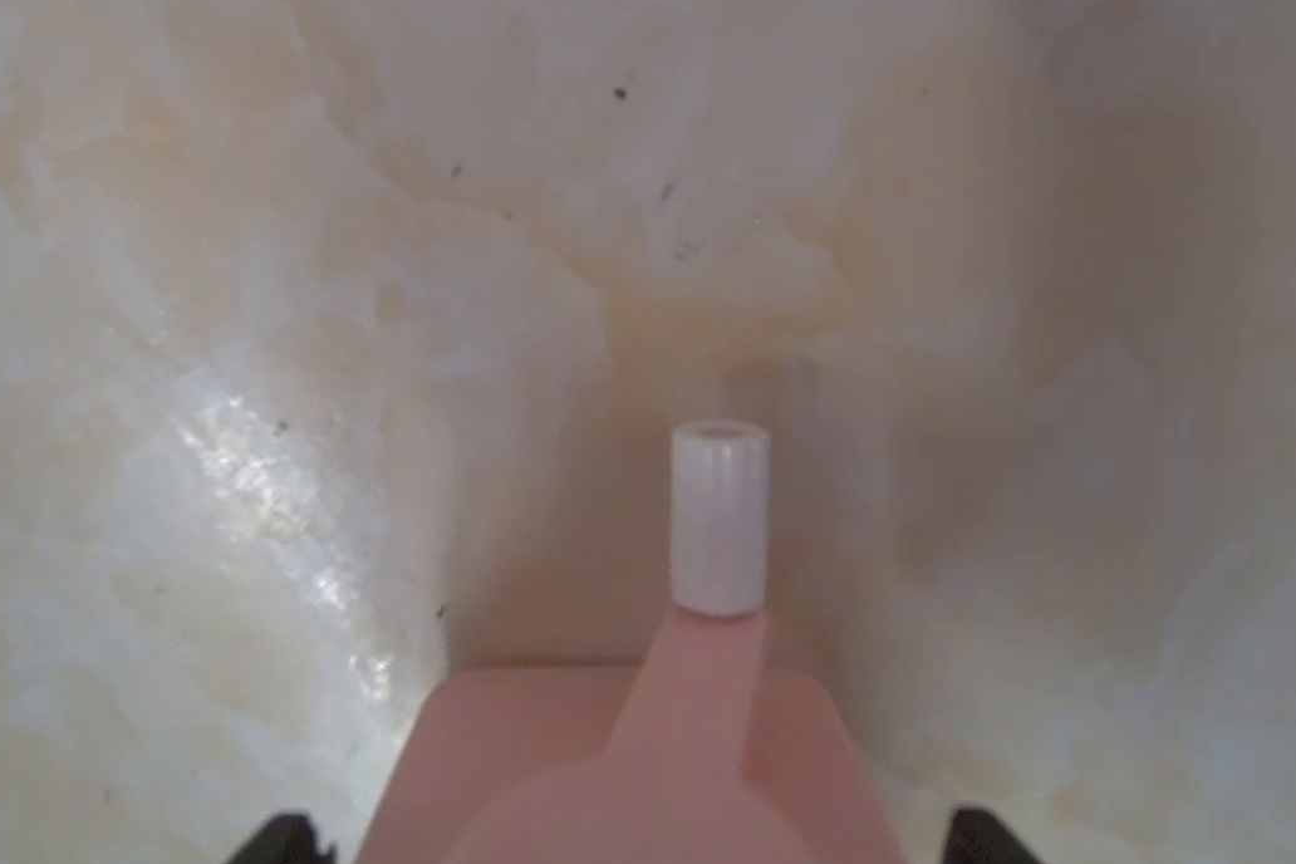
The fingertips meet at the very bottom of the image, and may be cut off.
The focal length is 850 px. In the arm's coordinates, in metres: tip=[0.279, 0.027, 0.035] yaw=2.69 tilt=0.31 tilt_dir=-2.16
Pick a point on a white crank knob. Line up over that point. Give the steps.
White crank knob: pixel (716, 521)
Spot straight below the gripper: (616, 717)
Error right in the image ~ 0.012 m
Error up in the image ~ 0.033 m
Image right, in the arm's axes = (cos(yaw), sin(yaw)) = (cos(2.69), sin(2.69)) = (-0.900, 0.436)
Image up, in the arm's axes = (-sin(yaw), cos(yaw)) = (-0.436, -0.900)
Move = error right * image right + error up * image up = 0.012 * (-0.900, 0.436) + 0.033 * (-0.436, -0.900) = (-0.025, -0.024) m
New position = tip + move = (0.279, 0.027) + (-0.025, -0.024) = (0.254, 0.003) m
Length of the move = sqrt((-0.025)**2 + (-0.024)**2) = 0.035 m
Lined up before the move (within 0.02 m)? 0.035 >= 0.02, so no
